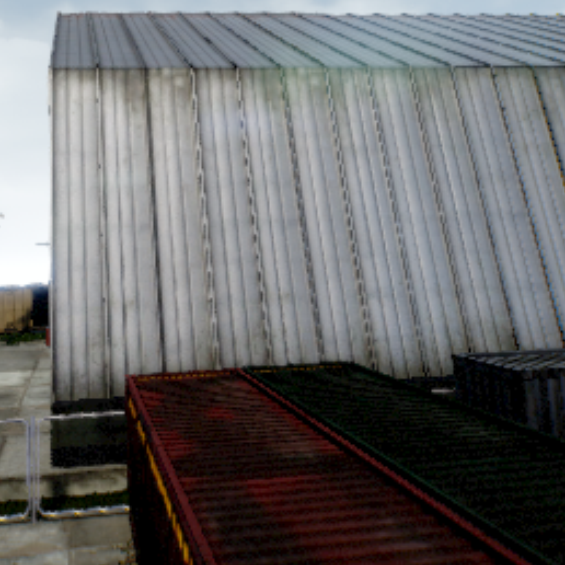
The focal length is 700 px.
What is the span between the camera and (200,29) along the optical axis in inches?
1097

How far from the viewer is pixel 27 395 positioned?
27.2 meters

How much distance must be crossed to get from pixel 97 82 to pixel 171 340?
313 inches

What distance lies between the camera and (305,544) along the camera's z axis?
7.02m

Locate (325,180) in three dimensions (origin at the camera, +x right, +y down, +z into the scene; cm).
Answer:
(121, -317, 2135)

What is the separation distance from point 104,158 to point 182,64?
4253 millimetres

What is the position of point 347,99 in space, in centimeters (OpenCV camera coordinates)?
(200, -587, 2213)

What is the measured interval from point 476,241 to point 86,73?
12.8 metres

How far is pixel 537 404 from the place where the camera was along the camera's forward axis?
15.8 m

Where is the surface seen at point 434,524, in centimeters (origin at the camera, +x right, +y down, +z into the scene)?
(138, 223, 762)

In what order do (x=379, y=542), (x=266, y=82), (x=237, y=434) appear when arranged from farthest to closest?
(x=266, y=82) > (x=237, y=434) > (x=379, y=542)

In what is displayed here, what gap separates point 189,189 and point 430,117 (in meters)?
8.24

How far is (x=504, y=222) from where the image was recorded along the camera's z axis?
74.2 ft

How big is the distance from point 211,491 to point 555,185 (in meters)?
18.4

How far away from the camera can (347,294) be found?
20783 mm

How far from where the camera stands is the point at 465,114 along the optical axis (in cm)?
2312

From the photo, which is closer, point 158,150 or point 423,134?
point 158,150

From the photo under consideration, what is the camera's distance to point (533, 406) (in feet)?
51.5

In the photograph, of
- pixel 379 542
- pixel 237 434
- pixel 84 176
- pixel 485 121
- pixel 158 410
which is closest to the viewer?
pixel 379 542

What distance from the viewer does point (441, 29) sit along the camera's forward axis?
3117 centimetres

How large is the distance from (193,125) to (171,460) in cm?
1305

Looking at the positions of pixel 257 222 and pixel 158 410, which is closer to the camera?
pixel 158 410

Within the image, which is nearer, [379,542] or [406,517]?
[379,542]
